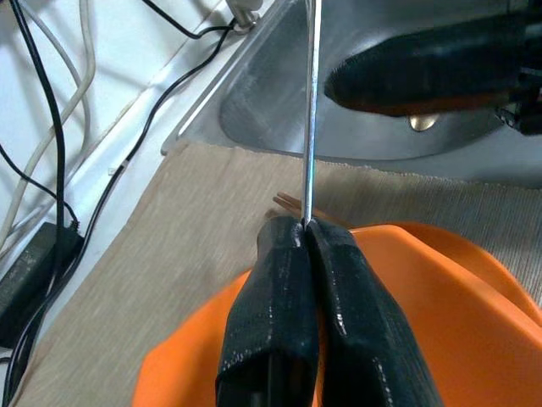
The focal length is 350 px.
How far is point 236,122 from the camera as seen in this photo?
0.456 metres

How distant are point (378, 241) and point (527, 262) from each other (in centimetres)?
9.9

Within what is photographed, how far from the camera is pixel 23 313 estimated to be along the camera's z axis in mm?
358

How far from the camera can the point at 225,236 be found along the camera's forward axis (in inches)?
11.91

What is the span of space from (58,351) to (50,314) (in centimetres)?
6.2

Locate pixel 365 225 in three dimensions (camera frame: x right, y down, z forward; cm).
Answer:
(6.4, 1.5, 24.4)

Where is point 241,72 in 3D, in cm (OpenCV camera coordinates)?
(-4.6, -18.4, 47.8)

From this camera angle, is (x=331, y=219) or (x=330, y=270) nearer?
(x=330, y=270)

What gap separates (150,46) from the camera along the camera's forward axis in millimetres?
484

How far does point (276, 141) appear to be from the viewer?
532 mm

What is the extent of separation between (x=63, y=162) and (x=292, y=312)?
38.3 centimetres

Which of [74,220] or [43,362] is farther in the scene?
[74,220]

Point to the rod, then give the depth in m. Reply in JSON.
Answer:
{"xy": [311, 109], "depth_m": 0.130}

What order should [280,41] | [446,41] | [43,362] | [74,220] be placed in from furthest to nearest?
[280,41] → [74,220] → [43,362] → [446,41]

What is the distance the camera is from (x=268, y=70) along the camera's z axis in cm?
51.1

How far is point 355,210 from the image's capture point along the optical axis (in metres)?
0.254

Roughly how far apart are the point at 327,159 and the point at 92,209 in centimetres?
30.7

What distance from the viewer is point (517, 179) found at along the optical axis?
0.705ft
